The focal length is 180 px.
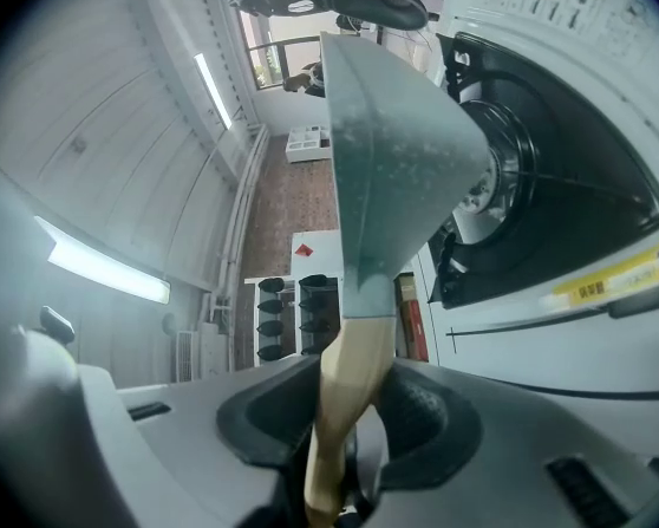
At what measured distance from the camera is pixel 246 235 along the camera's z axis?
9.252 feet

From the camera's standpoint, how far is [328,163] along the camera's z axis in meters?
3.24

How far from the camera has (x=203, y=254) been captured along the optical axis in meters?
2.27

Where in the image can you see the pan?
[384,149]

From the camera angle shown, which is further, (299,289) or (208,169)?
(208,169)

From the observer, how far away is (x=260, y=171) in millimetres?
3317

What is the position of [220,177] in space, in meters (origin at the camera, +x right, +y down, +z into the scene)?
(-1.843, -1.435, 2.635)

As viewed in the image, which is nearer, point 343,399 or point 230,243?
point 343,399

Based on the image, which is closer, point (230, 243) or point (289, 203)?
point (230, 243)

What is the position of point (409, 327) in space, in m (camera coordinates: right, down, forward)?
(0.856, 0.694, 1.744)

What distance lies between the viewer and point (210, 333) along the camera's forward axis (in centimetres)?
183.2

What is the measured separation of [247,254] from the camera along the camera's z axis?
2.70 meters

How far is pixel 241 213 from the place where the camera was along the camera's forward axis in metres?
2.66

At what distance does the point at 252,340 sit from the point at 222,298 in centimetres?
68.1

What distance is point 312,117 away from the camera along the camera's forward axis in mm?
3281

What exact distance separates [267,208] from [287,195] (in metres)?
0.41

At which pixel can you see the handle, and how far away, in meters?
(346, 384), 0.078 meters

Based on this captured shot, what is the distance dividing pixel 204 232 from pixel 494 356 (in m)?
3.00

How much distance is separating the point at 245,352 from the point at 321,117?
456.6cm

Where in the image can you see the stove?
[560, 171]
